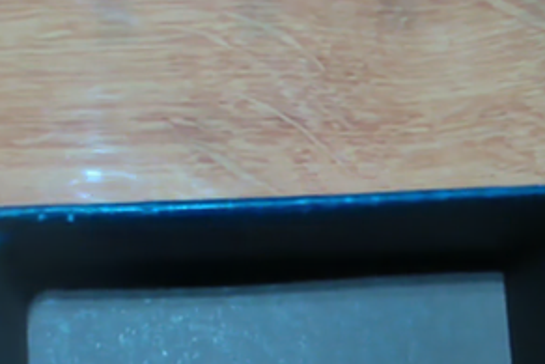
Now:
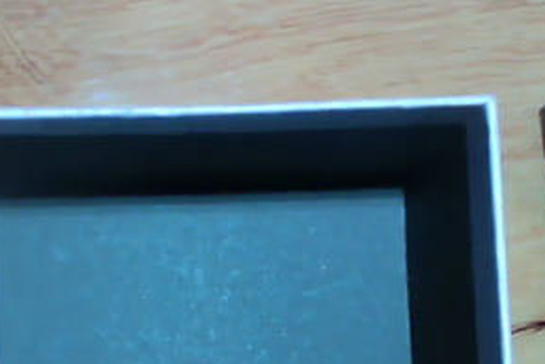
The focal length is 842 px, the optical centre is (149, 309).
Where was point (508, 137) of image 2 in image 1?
out of view
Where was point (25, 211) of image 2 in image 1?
out of view
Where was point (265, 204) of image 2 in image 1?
out of view
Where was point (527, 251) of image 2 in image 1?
out of view
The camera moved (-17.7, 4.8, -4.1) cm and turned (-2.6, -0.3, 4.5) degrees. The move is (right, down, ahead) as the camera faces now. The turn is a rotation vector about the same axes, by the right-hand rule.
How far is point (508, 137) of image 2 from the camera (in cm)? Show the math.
Same point in image 1: out of view, so can't triangulate
Depth: about 29.4 cm
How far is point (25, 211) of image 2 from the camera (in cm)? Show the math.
Same point in image 1: out of view, so can't triangulate
Depth: about 28.3 cm
